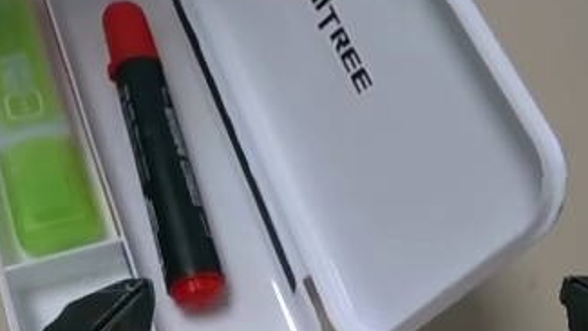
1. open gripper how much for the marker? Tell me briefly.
I'd estimate 1.6 centimetres.
